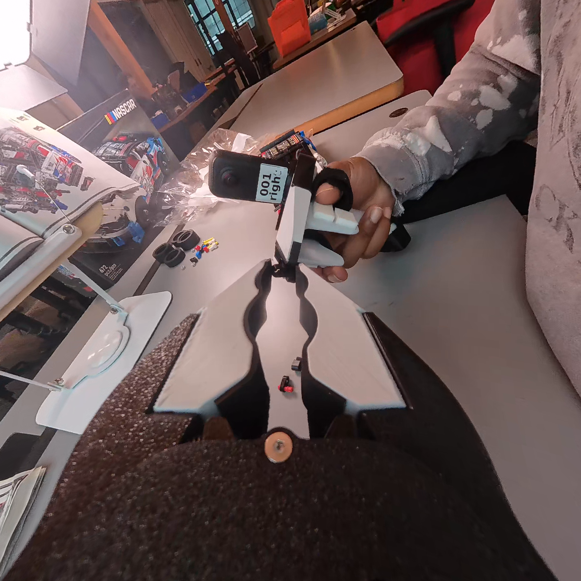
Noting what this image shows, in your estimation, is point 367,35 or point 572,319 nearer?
point 572,319

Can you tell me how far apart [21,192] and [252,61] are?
11.276ft

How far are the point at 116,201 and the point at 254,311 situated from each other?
24.85 inches

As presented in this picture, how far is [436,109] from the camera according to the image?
254mm

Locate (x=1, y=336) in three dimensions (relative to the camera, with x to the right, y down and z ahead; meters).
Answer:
(-2.556, 0.407, 2.152)

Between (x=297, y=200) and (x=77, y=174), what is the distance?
0.38 m

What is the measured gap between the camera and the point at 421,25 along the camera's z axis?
0.74 meters

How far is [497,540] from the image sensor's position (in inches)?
1.59

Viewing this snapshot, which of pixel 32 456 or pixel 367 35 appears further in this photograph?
pixel 367 35

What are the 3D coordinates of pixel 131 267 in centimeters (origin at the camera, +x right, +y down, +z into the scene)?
(-38.2, -5.6, 58.7)

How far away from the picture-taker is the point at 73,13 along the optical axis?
17.00 inches

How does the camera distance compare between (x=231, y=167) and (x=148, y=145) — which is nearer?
(x=231, y=167)

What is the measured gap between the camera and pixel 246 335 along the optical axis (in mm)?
85

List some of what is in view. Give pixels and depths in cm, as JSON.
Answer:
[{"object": "part-built car", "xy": [289, 144], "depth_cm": 44.7}, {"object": "set box", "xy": [126, 163], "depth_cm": 57.1}, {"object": "grey table", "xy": [424, 314], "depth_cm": 22.5}, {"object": "plastic bag", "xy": [201, 169], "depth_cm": 62.4}, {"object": "booklet stand", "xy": [103, 352], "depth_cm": 38.6}]

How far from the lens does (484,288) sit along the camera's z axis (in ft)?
0.71

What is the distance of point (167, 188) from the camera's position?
599 millimetres

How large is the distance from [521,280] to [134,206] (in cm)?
71.9

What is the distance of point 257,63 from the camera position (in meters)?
2.80
